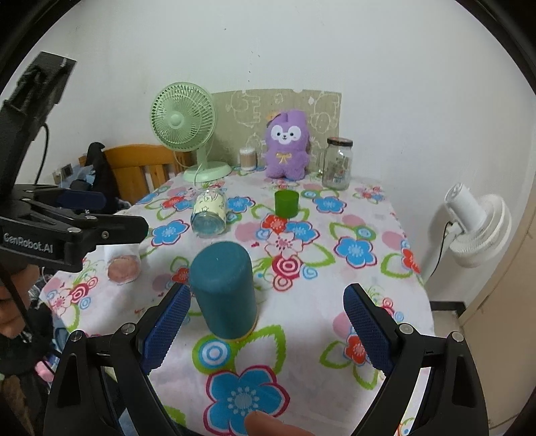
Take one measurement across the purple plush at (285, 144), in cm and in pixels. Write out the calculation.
True size ≈ 13.5 cm
Edge pixels: (265, 144), (309, 145)
Apparent size = sqrt((309 - 265)^2 + (145 - 144)^2) = 44 px
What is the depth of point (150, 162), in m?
0.80
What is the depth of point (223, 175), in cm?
66.7
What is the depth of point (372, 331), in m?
0.07
